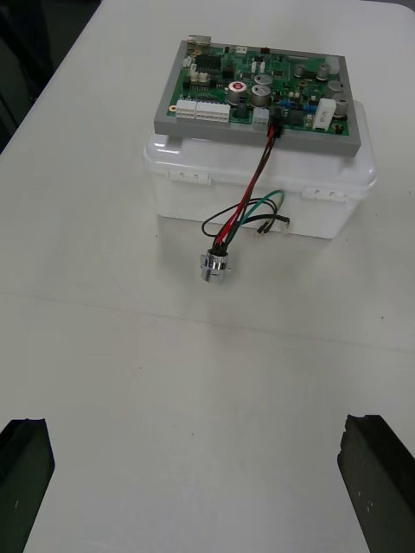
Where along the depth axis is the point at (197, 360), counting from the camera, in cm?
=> 35.4 cm
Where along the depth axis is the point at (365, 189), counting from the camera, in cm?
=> 34.8 cm
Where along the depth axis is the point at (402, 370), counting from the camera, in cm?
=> 35.4 cm
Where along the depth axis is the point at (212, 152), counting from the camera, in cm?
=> 34.0 cm
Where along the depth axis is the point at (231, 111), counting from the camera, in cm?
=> 33.0 cm
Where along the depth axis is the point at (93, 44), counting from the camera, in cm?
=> 68.5 cm
